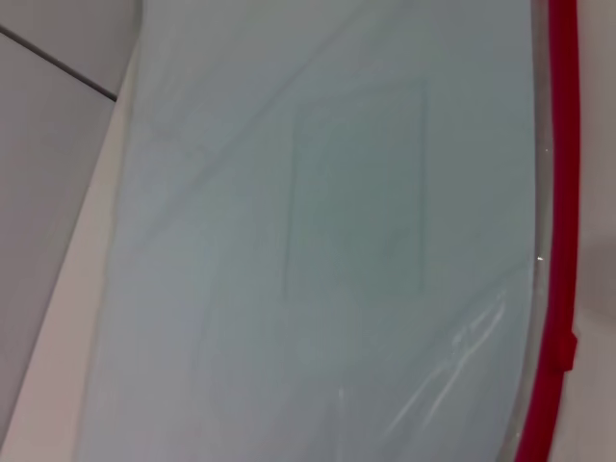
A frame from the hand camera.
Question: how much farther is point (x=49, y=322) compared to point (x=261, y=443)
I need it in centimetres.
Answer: 8.6 cm.

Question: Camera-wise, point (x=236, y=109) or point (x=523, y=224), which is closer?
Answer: Point (x=523, y=224).

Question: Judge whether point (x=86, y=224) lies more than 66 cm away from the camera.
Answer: Nope.

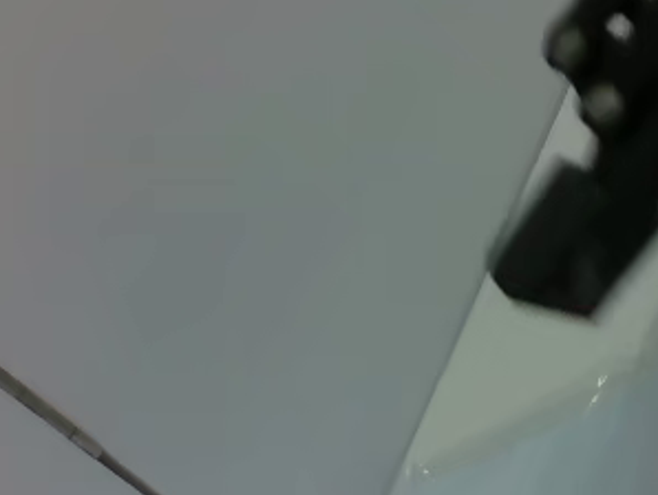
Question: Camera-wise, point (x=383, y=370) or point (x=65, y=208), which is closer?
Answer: Point (x=65, y=208).

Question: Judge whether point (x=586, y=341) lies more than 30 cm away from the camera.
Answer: Yep.

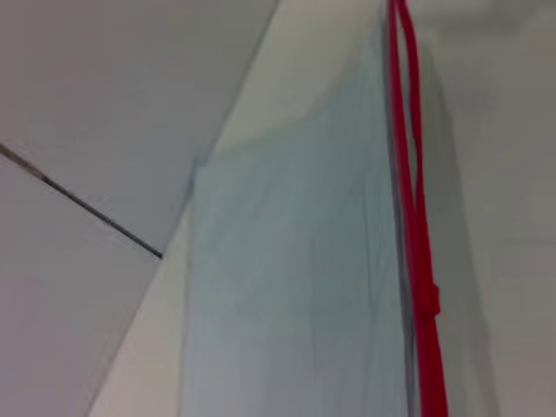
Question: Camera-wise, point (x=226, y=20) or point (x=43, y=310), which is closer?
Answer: Point (x=43, y=310).

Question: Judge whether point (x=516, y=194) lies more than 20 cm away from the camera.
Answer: Yep.

